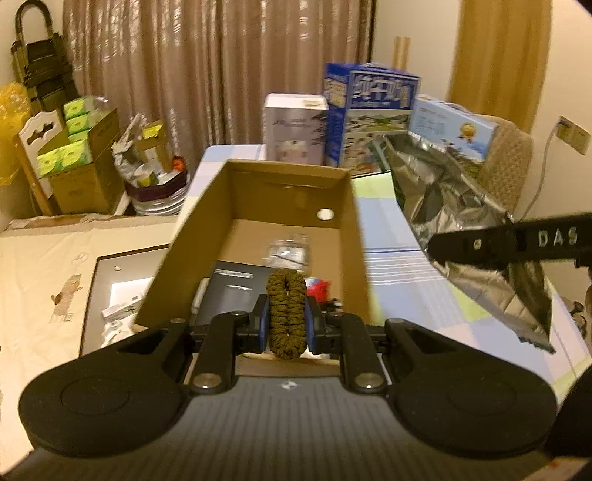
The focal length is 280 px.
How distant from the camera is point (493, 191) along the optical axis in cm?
87.2

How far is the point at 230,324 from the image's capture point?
92mm

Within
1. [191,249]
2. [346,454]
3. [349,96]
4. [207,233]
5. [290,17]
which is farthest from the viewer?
[290,17]

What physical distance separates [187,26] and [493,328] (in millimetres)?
1729

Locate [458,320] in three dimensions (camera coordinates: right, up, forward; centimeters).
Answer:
(26.6, -13.7, 36.2)

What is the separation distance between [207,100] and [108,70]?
0.68 m

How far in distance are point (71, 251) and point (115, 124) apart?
626 millimetres

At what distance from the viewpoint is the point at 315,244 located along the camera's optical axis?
482mm

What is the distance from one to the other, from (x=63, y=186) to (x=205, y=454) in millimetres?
1212

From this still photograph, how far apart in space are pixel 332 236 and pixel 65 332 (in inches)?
29.68

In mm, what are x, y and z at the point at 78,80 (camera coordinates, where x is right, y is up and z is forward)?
(-1318, 955, 1137)

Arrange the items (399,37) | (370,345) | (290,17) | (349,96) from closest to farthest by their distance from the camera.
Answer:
(370,345), (349,96), (399,37), (290,17)

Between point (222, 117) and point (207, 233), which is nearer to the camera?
point (207, 233)

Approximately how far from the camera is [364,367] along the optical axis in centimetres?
6.5

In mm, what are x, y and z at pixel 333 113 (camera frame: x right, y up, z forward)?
(97, 267, 569)

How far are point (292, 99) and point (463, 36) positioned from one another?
0.63m

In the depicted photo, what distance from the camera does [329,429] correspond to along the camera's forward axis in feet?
0.15

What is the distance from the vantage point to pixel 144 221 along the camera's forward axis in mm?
920

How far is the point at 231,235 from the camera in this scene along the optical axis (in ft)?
1.60

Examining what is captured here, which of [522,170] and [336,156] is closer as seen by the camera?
[336,156]

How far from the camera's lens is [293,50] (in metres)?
1.29

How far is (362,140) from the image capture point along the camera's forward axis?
0.60 meters
